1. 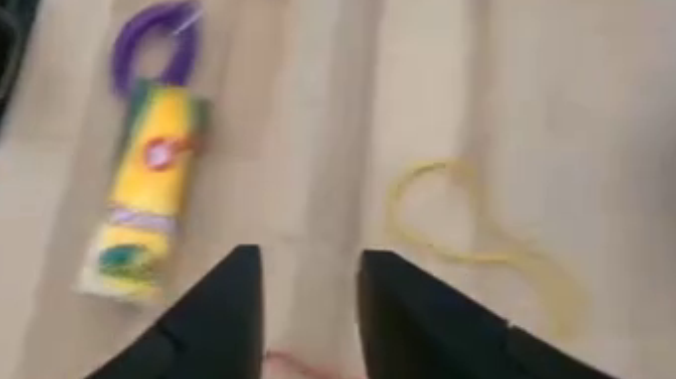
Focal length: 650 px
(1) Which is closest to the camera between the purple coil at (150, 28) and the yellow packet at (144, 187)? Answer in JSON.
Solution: {"result": "yellow packet"}
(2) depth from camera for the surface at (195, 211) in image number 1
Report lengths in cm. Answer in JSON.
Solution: {"result_cm": 27.3}
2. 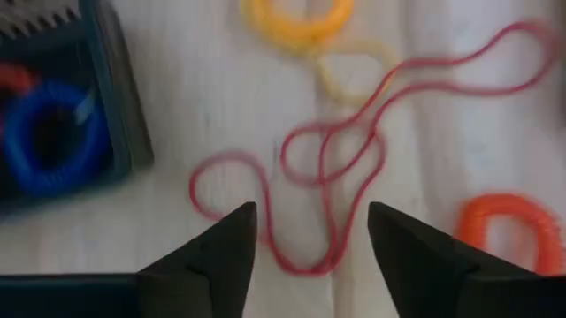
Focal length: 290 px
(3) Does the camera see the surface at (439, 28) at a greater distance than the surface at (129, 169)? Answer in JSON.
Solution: {"result": true}
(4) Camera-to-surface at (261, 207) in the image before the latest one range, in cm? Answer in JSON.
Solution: {"result_cm": 27.1}
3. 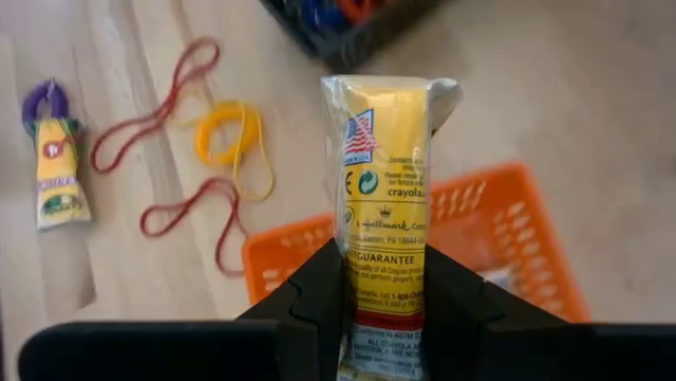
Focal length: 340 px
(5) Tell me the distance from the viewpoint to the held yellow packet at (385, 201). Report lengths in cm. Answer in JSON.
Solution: {"result_cm": 8.0}
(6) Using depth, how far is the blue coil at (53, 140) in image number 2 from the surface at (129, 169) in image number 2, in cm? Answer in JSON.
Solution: {"result_cm": 8.1}
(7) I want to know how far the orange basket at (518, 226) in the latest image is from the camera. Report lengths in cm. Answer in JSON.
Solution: {"result_cm": 18.2}
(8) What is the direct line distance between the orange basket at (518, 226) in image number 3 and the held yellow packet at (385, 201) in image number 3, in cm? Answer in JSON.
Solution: {"result_cm": 13.3}
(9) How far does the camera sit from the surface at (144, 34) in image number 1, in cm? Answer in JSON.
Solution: {"result_cm": 30.2}
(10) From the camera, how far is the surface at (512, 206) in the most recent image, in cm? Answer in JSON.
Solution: {"result_cm": 18.2}
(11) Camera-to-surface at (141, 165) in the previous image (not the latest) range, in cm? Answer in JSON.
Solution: {"result_cm": 13.6}
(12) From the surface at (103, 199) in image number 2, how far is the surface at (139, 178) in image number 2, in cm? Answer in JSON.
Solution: {"result_cm": 2.0}
